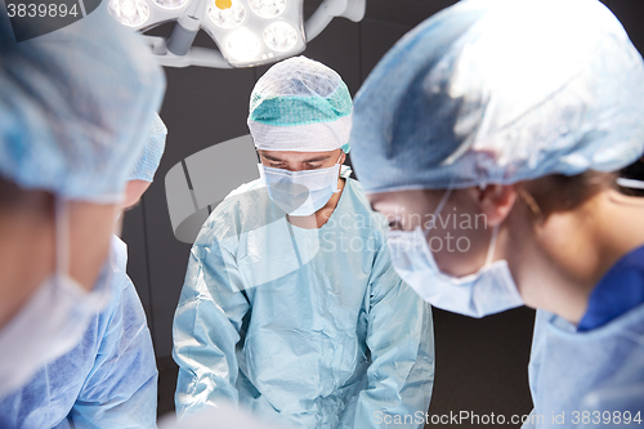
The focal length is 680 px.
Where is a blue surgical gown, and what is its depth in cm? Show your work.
Location: (300, 320)
Edge pixels: (189, 266), (432, 381)
Apparent size = √((432 - 189)² + (381 - 266)²) = 269 px
True size ≈ 47.1 cm
Distance = focal length · true size / apparent size = 680 · 47.1 / 269 = 119.1 cm
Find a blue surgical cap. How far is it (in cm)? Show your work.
Location: (300, 108)
Edge pixels: (250, 104), (350, 112)
Apparent size = √((350 - 250)² + (112 - 104)²) = 100 px
True size ≈ 16.8 cm
Distance = focal length · true size / apparent size = 680 · 16.8 / 100 = 114.2 cm
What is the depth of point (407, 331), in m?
1.177
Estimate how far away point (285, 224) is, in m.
1.229
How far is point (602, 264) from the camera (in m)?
0.746
